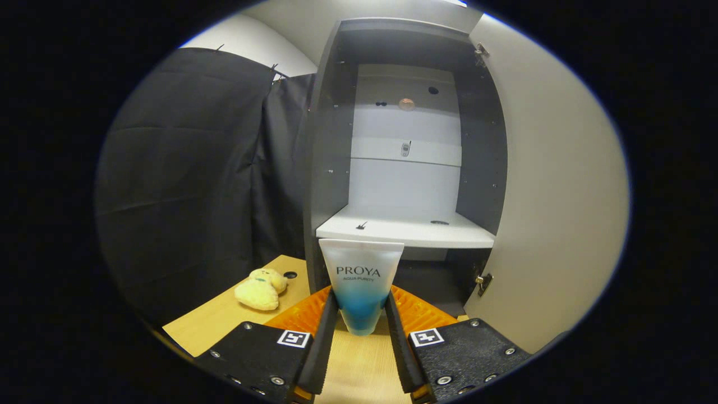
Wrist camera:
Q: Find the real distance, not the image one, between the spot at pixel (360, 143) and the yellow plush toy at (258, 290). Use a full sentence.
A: The estimated distance from the yellow plush toy at (258, 290) to the spot at pixel (360, 143) is 21.7 centimeters.
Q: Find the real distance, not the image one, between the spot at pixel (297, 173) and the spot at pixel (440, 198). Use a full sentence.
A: The estimated distance from the spot at pixel (440, 198) to the spot at pixel (297, 173) is 24.1 centimeters.
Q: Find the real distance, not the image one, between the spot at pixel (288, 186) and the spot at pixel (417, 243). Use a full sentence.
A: The estimated distance from the spot at pixel (417, 243) to the spot at pixel (288, 186) is 27.4 centimeters.
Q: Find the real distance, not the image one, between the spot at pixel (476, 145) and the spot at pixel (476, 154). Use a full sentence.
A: The estimated distance from the spot at pixel (476, 154) to the spot at pixel (476, 145) is 1.1 centimeters.
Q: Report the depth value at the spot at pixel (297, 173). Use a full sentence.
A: The z-distance from the camera to the spot at pixel (297, 173) is 30.8 centimeters.
